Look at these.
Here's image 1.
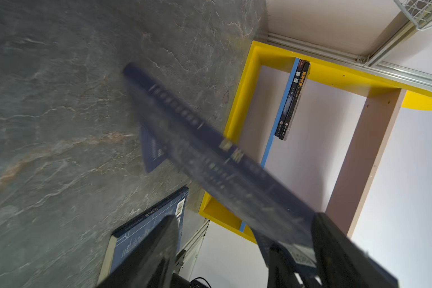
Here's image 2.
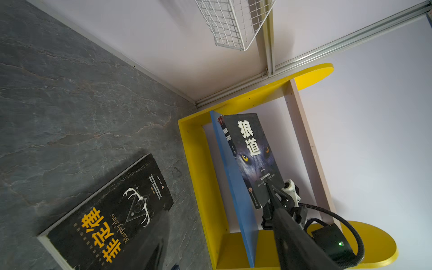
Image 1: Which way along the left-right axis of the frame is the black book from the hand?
right

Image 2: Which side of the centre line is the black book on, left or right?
left

